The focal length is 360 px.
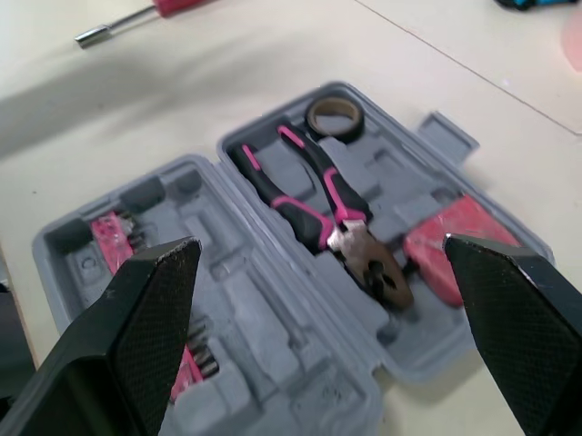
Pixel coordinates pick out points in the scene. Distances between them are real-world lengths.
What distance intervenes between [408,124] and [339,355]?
0.19 metres

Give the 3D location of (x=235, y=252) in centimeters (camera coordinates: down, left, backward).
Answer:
(2.0, 3.4, -21.6)

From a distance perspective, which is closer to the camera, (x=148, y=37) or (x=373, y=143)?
(x=373, y=143)

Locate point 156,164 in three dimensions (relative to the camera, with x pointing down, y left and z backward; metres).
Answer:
(-0.041, 0.102, -0.270)

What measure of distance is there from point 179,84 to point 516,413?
329 millimetres

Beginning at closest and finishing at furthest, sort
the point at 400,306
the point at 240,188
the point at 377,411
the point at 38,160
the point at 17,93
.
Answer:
the point at 377,411 → the point at 400,306 → the point at 240,188 → the point at 38,160 → the point at 17,93

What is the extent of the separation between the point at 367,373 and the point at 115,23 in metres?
0.41

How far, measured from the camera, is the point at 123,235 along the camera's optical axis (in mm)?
221

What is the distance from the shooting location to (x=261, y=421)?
173 mm

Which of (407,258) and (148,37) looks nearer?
(407,258)

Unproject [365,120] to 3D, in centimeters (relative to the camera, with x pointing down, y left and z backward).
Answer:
(-7.5, -5.6, -27.1)

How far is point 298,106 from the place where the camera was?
27.4 centimetres

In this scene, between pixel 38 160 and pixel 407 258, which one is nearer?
pixel 407 258

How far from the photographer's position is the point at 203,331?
0.640 ft

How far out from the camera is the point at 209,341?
19.2cm

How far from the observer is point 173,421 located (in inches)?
6.73

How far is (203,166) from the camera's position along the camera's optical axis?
24.2 centimetres

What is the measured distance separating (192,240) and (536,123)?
0.30m

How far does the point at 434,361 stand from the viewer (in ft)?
0.57

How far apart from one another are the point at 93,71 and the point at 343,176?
267mm

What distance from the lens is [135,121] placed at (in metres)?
0.30

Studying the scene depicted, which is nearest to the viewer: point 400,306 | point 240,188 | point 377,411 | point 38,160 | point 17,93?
point 377,411

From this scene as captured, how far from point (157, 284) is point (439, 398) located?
0.548 feet
